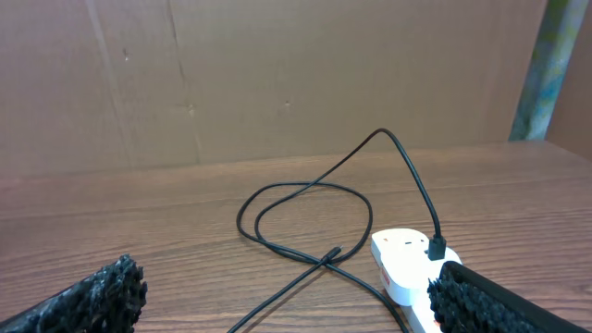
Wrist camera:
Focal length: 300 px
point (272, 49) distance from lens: 21.9 inches.
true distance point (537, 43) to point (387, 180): 15.8 inches.
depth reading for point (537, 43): 22.2 inches.
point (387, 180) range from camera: 20.2 inches.
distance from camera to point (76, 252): 15.6 inches.
